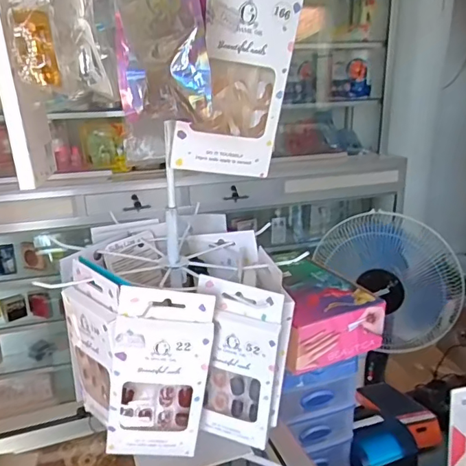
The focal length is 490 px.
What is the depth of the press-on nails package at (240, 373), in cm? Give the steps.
Endpoints: (242, 284), (224, 438)
True size ~ 12.1 cm
Size in the image = sqrt((242 - 224)**2 + (438 - 284)**2) = 155 px
Depth = focal length * true size / size in the image = 490 * 12.1 / 155 = 38.3 cm
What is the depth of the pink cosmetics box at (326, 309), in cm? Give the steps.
Endpoints: (306, 258), (306, 372)
True size ~ 15.5 cm
Size in the image = 372 - 258 = 114 px
Depth = focal length * true size / size in the image = 490 * 15.5 / 114 = 66.6 cm
